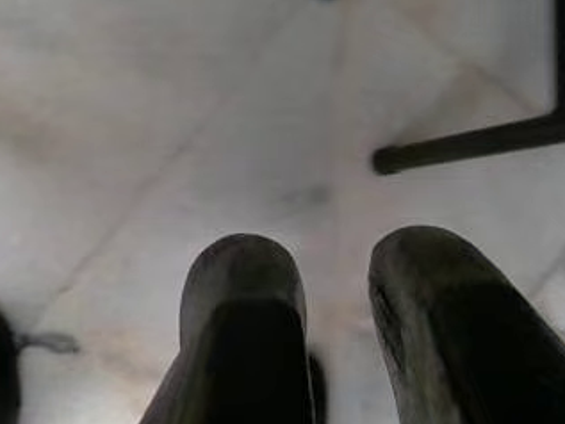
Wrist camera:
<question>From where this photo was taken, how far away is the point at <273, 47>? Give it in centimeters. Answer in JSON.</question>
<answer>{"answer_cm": 64.1}</answer>
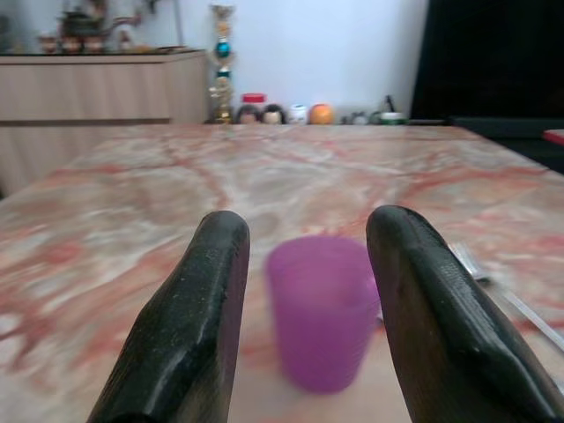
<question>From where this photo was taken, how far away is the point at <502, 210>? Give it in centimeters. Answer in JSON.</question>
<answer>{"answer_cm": 48.0}</answer>
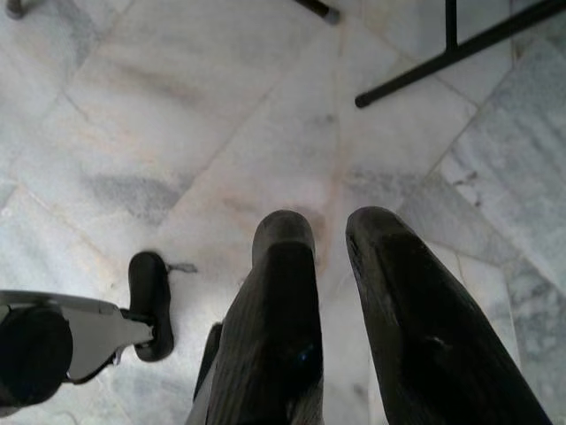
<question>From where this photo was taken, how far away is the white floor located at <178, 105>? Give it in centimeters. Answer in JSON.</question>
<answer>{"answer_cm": 65.9}</answer>
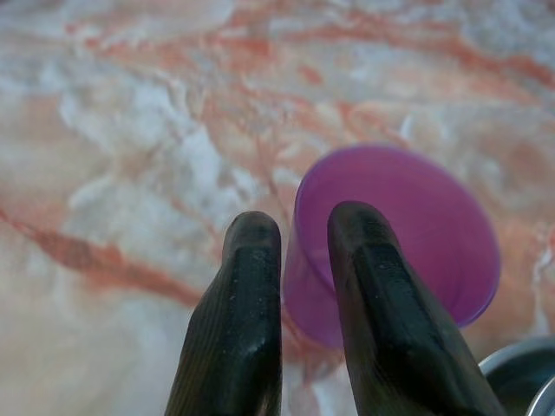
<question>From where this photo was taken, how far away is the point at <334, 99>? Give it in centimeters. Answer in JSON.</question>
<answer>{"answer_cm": 29.2}</answer>
